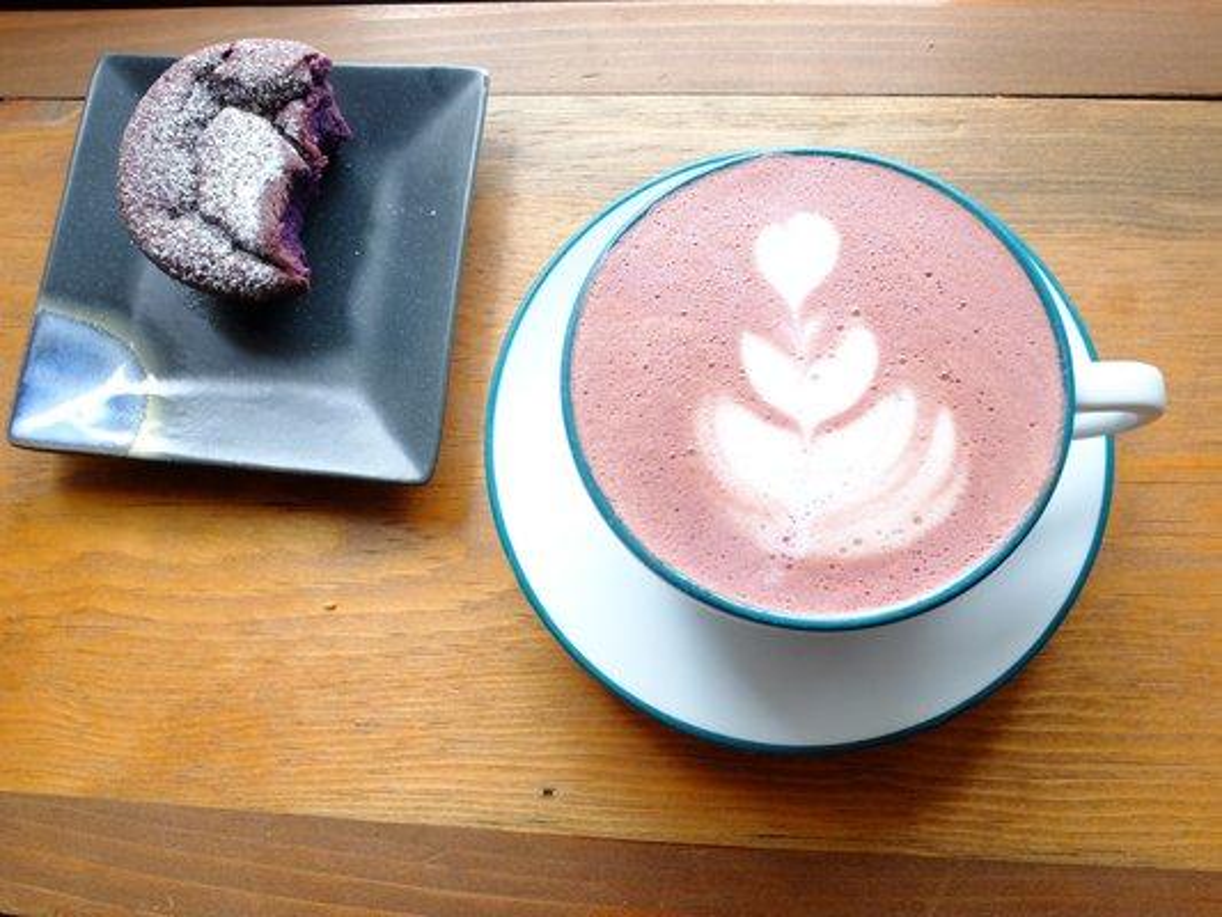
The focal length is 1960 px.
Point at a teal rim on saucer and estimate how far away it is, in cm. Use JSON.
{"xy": [640, 700], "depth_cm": 46.7}
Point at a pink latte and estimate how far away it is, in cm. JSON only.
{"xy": [817, 386], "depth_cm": 43.3}
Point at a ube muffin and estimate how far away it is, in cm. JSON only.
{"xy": [230, 166], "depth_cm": 52.1}
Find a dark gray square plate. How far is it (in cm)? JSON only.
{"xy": [276, 351], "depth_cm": 52.1}
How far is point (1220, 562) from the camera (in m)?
0.49
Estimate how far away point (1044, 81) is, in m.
0.52
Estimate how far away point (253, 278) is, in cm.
51.0
